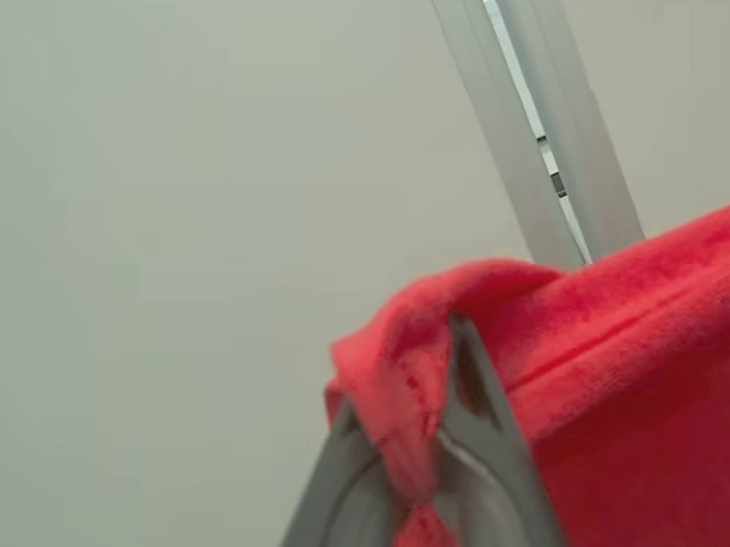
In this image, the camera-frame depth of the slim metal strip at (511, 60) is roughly 471 millimetres.
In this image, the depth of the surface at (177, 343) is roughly 470 millimetres.
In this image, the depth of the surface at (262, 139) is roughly 469 millimetres.
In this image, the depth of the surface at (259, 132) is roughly 469 millimetres.
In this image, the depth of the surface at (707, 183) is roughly 472 millimetres.
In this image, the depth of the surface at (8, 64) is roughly 469 millimetres.
